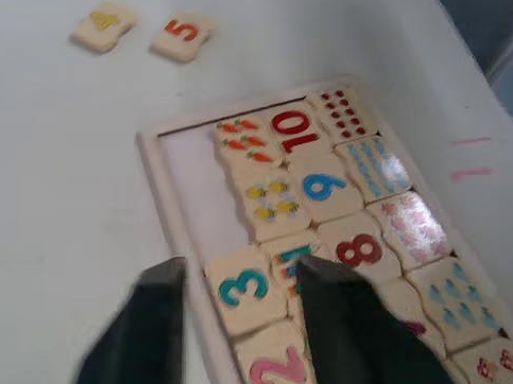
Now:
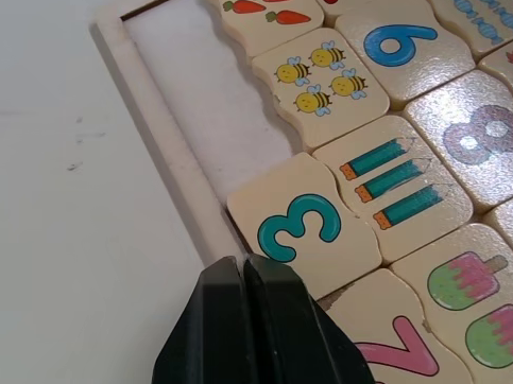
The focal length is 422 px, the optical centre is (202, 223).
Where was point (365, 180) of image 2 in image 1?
[287, 266]
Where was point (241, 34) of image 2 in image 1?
[230, 163]
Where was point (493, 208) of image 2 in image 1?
hidden
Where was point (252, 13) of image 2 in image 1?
[239, 150]
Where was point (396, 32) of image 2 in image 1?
[322, 179]
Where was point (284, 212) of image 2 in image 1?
[236, 278]
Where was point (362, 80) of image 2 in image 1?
[297, 205]
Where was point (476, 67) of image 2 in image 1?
[363, 209]
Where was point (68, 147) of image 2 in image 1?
[112, 214]
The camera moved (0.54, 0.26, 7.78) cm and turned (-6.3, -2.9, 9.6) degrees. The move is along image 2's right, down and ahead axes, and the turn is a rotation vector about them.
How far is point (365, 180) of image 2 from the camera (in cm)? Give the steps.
Match in image 1: (287, 266)
Lens distortion: small
With the camera's turn undone = (287, 266) rotated by (6.3, 2.9, -9.6) degrees = (311, 203)
Disparity in x = 311 - 365 = -54 px
Pixels from centre = 311 - 202 = 109 px
Depth = (focal length × move right - pixels from centre × move ahead) / disparity = (422 × 0.54 - 109 × 7.78) / (-54) = (227.88 - 848.02) / (-54) = -620.14 / (-54) = 11.5 cm
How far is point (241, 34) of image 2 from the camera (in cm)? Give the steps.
Match in image 1: (230, 163)
Lens distortion: small
With the camera's turn undone = (230, 163) rotated by (6.3, 2.9, -9.6) degrees = (238, 109)
Disparity in y = 109 - 34 = 75 px
Pixels from centre = 109 - 223 = -114 px
Depth = (focal length × move down - pixels from centre × move ahead) / disparity = (422 × 0.26 - (-114) × 7.78) / 75 = (109.72 - (-886.92)) / 75 = 996.64 / 75 = 13.3 cm
